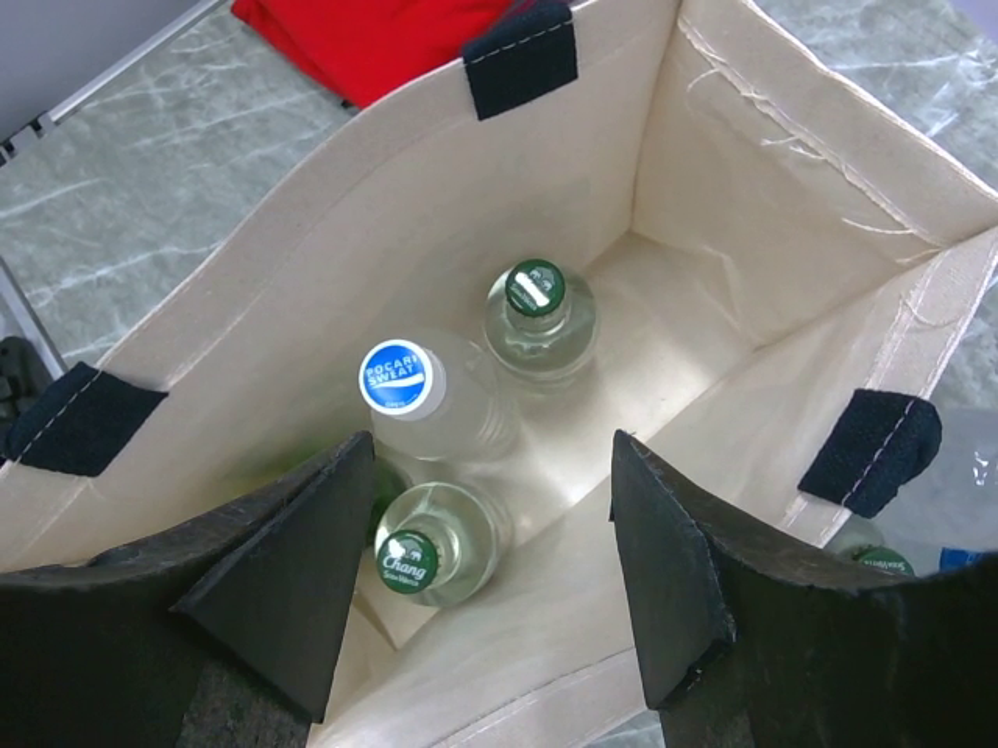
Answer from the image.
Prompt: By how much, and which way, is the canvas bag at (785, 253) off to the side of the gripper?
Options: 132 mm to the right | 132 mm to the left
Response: 132 mm to the right

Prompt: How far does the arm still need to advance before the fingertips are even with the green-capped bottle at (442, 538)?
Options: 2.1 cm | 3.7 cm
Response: 3.7 cm

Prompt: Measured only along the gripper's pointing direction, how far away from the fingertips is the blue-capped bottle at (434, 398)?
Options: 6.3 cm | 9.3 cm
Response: 6.3 cm

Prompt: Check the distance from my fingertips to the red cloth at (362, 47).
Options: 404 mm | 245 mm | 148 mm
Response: 404 mm

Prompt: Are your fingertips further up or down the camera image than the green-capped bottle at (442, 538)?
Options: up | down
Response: up

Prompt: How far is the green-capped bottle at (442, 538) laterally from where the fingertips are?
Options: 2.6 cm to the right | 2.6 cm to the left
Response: 2.6 cm to the left

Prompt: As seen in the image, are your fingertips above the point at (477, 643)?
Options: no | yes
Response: yes

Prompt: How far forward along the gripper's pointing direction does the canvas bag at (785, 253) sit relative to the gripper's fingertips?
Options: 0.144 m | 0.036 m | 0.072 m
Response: 0.144 m

